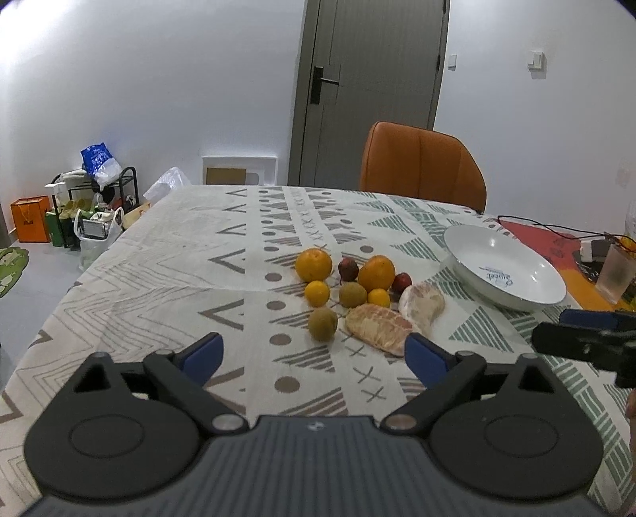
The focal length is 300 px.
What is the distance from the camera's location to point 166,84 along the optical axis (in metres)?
1.36

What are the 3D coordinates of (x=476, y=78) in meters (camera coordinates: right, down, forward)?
(0.870, -1.016, 1.191)

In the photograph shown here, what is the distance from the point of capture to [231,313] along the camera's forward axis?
0.27 m

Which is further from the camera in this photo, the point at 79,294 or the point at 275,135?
the point at 275,135

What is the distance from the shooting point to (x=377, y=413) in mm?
194

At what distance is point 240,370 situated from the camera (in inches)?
8.50

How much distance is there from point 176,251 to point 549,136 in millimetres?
1289

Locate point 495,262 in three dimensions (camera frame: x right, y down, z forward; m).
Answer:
(0.291, -0.005, 0.414)

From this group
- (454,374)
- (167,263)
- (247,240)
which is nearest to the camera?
(454,374)

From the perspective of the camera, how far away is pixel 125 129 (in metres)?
1.45

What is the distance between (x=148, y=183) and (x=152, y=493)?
202.6cm

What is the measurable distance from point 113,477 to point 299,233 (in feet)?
1.29

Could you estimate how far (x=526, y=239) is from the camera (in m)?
0.57

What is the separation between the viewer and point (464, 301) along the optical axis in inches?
12.77

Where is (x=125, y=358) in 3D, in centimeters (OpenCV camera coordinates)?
(-15.8, 7.8, 20.0)

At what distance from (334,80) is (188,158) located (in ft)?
3.30

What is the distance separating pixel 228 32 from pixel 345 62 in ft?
2.36

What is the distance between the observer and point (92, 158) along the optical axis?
1316 millimetres

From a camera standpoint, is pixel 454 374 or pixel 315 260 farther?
pixel 315 260

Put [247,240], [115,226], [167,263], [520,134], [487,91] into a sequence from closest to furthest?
[167,263]
[247,240]
[520,134]
[487,91]
[115,226]

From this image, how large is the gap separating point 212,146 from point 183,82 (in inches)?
18.10

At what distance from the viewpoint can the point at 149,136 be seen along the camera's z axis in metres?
1.51

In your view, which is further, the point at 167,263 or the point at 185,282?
the point at 167,263
